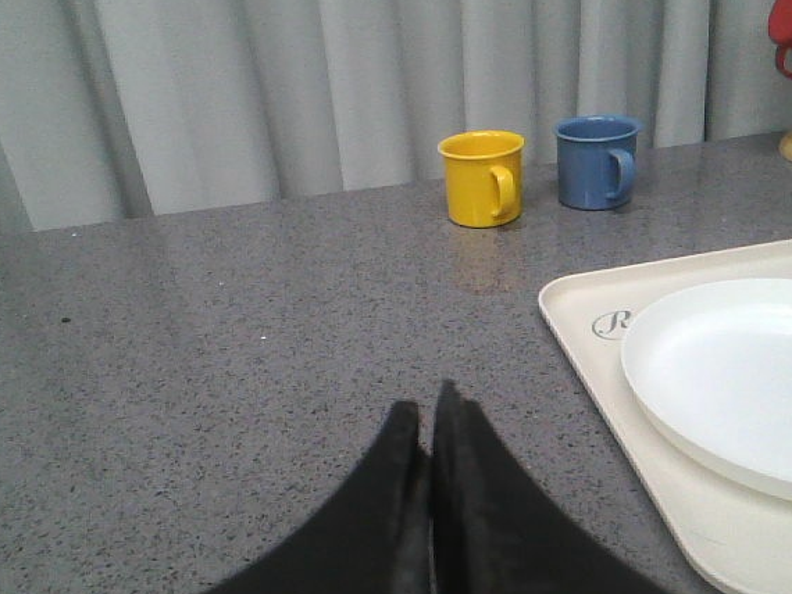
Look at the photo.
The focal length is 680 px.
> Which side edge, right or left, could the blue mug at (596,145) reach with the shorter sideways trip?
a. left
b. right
b.
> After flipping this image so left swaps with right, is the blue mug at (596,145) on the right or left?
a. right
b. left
b.
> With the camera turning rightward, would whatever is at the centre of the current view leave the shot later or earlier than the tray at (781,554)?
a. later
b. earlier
b.
